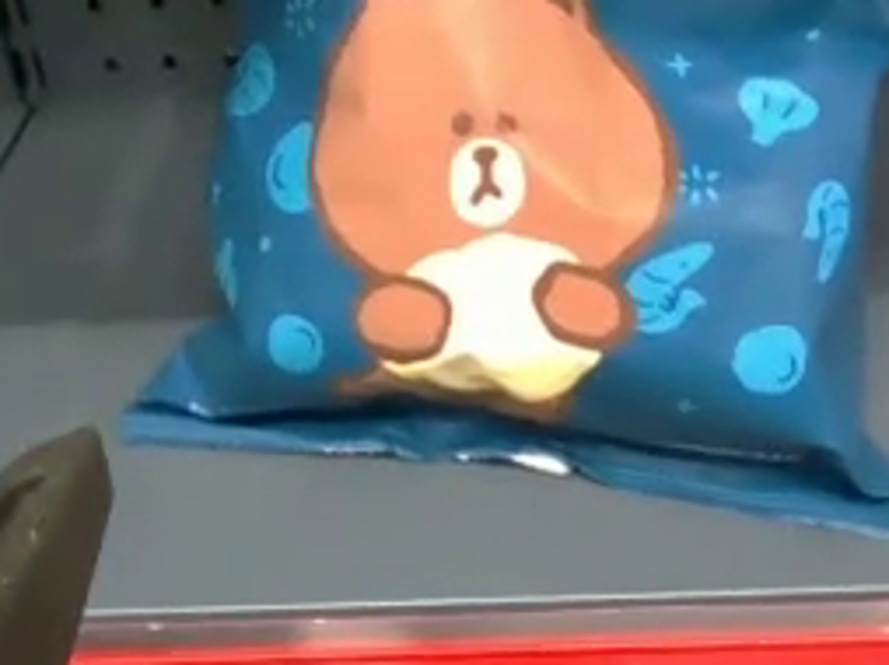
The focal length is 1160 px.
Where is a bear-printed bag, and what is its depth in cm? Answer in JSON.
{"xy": [561, 71], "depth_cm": 23.1}
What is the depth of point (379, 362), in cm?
25.0
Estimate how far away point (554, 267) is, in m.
0.24
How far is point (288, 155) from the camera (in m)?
0.24
